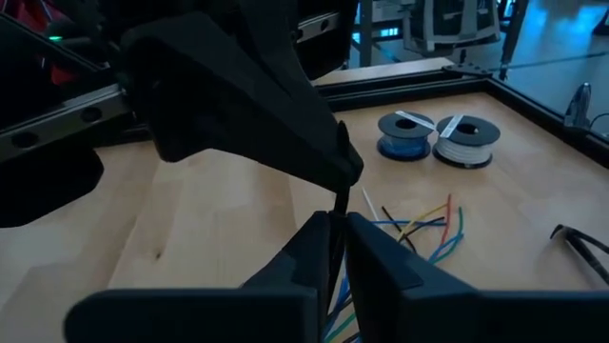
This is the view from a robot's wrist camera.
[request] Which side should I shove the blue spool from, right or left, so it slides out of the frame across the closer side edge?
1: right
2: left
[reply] 2: left
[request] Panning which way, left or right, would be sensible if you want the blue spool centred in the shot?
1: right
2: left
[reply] 1: right
